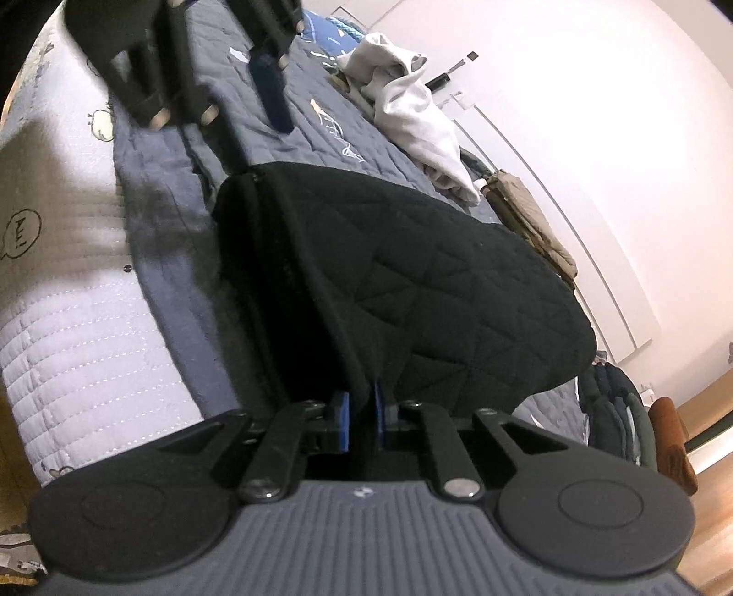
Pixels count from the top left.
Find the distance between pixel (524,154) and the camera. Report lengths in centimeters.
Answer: Its depth is about 160.0 cm.
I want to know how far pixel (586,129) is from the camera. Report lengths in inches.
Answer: It's roughly 55.5 in from the lens.
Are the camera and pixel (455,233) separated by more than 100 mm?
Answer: yes
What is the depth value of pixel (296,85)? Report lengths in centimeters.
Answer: Depth: 44.7 cm.
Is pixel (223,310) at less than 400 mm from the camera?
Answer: yes
